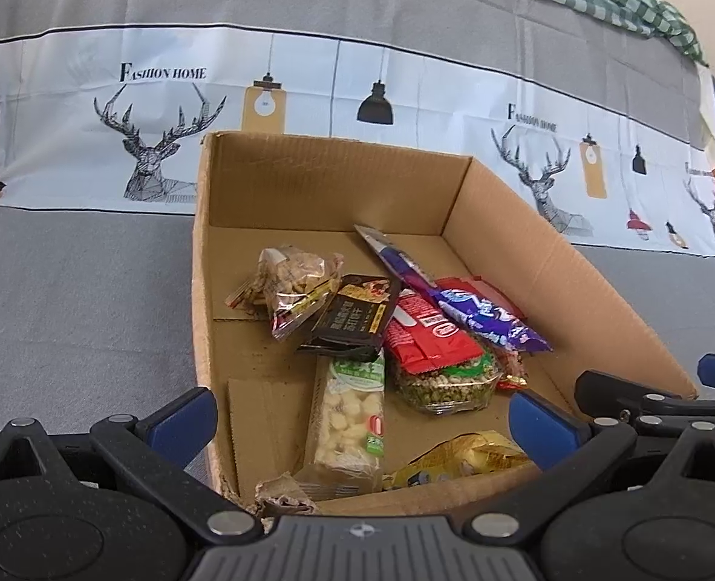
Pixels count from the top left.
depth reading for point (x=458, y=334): 326 millimetres
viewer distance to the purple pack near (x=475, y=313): 351 millimetres
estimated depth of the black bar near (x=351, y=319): 303 millimetres
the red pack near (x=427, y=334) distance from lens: 322 millimetres
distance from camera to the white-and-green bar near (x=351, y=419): 259 millimetres
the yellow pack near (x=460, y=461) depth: 186 millimetres
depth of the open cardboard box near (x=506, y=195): 416 millimetres
